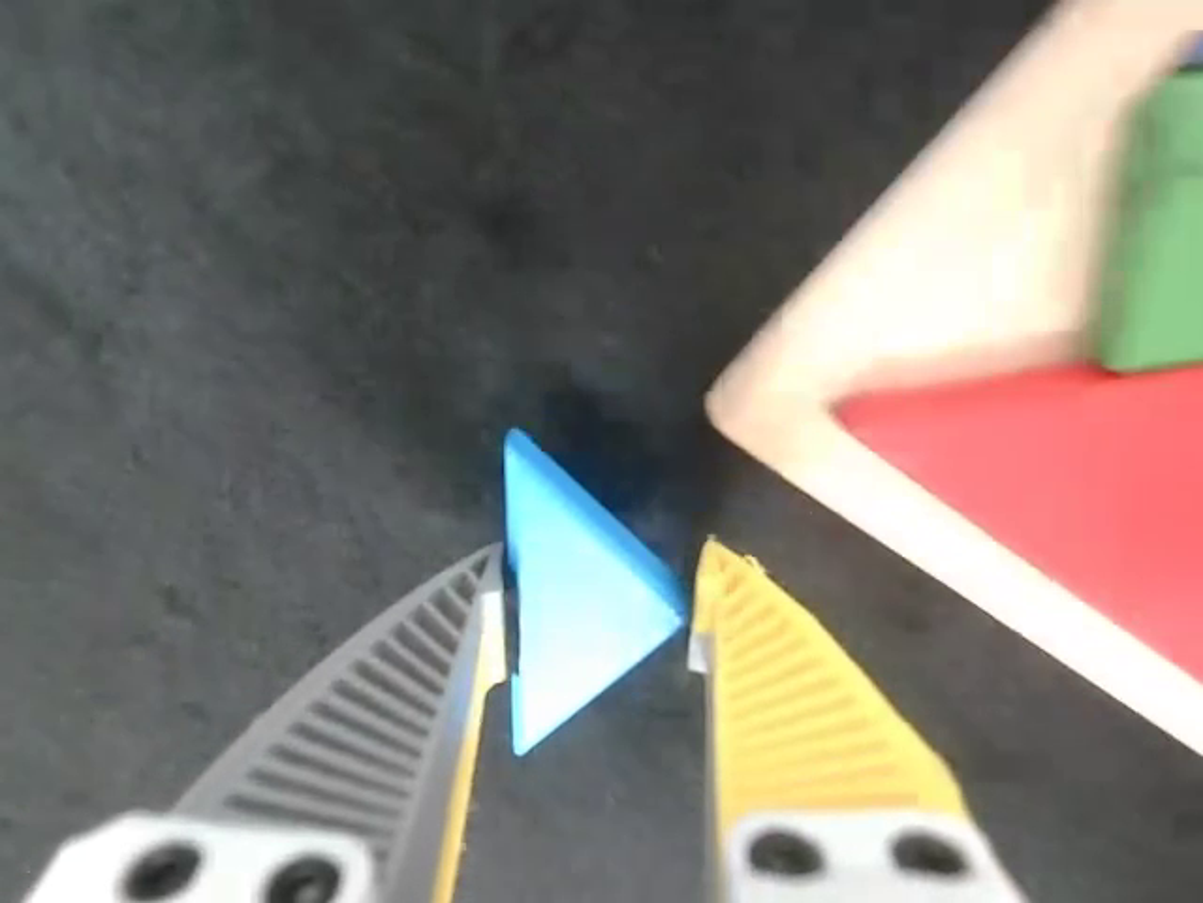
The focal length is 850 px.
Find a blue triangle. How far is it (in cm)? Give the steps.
Position in the image: (570, 606)
Edges: (513, 592), (678, 585)
Size in the image = √((678 − 513)² + (592 − 585)²) = 165 px
Physical size ≈ 2.3 cm
Distance from the camera = focal length × physical size ÷ size in the image = 850 × 2.3 ÷ 165 = 11.8 cm
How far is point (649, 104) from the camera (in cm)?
9.9
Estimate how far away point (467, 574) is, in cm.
11.4
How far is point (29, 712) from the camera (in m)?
0.140
